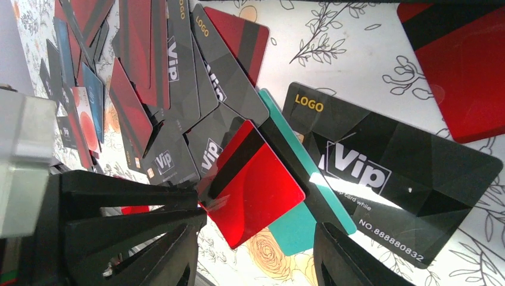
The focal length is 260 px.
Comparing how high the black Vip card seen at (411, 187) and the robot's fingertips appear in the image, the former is higher.
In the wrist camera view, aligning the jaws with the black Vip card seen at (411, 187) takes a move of 6.0 cm right and 1.3 cm up.
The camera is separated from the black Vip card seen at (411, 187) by 10.1 cm.
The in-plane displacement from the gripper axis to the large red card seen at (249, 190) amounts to 0.6 cm left and 2.2 cm down.
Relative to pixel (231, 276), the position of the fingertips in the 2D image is higher.
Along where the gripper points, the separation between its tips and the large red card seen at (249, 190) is 5.9 cm.
